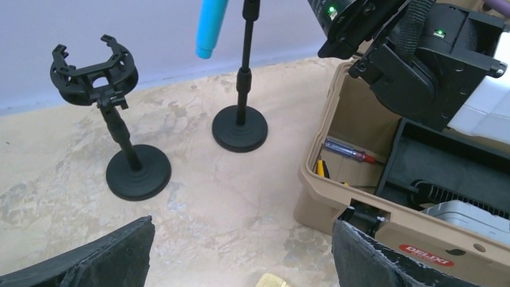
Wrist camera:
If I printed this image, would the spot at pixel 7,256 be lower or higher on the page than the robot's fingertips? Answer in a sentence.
The spot at pixel 7,256 is lower in the image.
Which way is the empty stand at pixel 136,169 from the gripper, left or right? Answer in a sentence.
To center on the empty stand at pixel 136,169, the arm must translate left.
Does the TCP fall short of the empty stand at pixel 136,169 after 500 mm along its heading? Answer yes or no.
no
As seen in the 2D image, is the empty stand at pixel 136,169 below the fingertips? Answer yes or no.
No.
